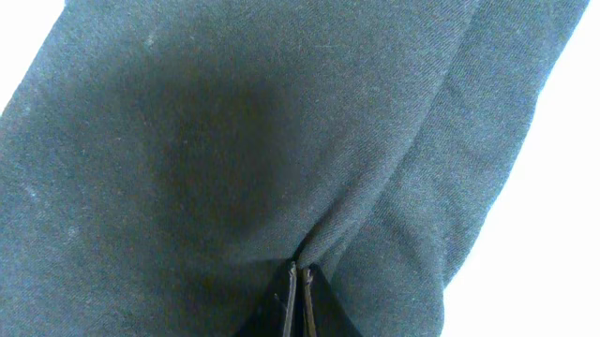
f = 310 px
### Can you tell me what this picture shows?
A close-up of folded dark grey fabric on a bright white surface, with the dark tips of a gripper at the bottom edge.

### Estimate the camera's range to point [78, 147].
about 100 mm

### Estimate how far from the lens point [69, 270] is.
about 103 mm

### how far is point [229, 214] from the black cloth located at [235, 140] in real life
about 24 mm

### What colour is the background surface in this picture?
White

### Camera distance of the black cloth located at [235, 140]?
about 97 mm

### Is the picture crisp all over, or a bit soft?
A bit soft and blurry

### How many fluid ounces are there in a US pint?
16 fluid ounces

